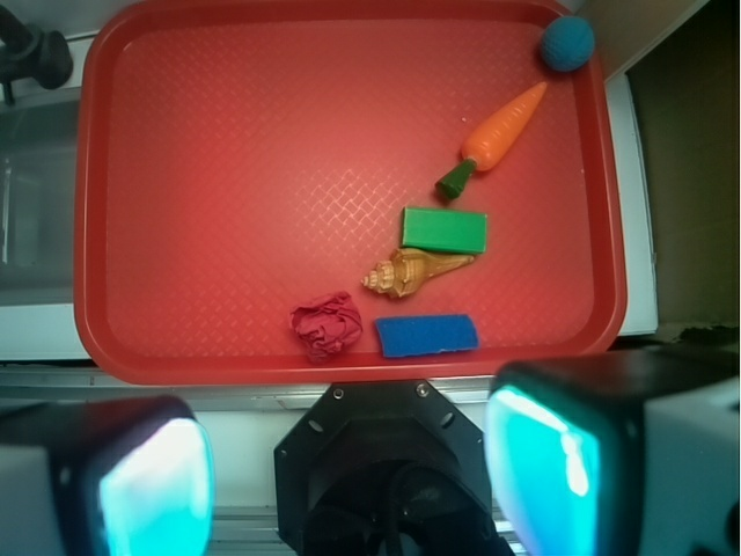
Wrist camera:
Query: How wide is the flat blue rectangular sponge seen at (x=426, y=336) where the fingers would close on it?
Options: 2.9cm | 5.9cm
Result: 2.9cm
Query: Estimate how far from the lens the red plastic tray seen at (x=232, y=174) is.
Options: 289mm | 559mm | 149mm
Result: 289mm
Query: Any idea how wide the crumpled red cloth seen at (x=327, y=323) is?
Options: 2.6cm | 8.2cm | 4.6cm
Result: 4.6cm
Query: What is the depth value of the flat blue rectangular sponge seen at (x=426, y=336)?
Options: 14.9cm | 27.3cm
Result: 27.3cm
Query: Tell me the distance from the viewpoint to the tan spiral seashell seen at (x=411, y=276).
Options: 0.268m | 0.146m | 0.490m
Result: 0.268m
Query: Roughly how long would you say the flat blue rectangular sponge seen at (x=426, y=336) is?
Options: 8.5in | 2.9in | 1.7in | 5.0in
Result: 2.9in
